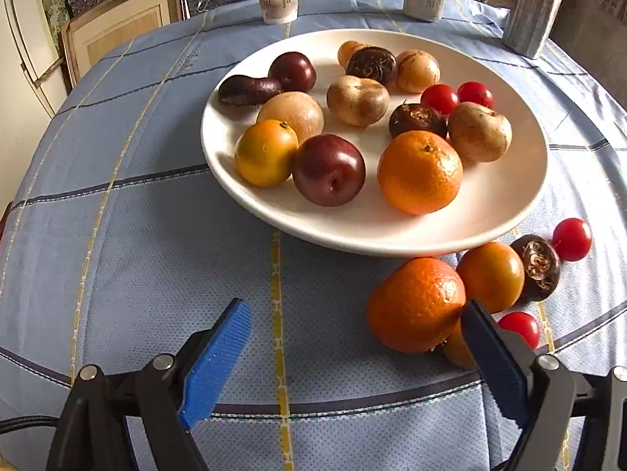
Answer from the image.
Teleop here, how wide is the orange at pixel column 413, row 309 so I can set the jaws? Tell me briefly.
Maybe 4.4cm.
Is it the orange at pixel column 413, row 309 or the metal bottle at pixel column 532, row 14 that's closer to the camera? Tell me briefly.
the orange
